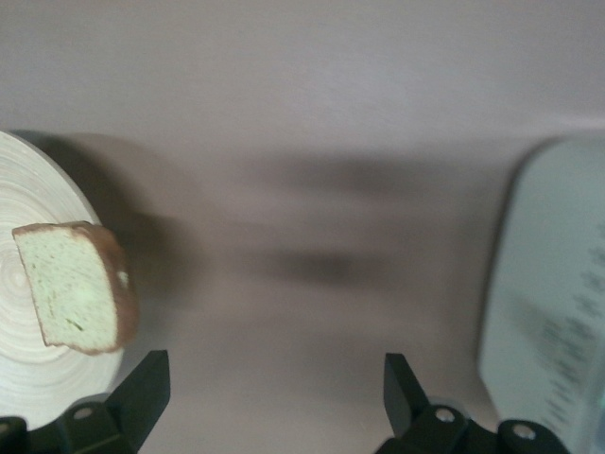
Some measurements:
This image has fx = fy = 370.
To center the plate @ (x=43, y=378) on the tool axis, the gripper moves 29.2 centimetres left and 14.4 centimetres down.
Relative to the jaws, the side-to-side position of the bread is 17.6 centimetres left.
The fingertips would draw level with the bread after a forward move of 13.6 centimetres.
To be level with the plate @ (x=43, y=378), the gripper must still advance 24.6 centimetres.
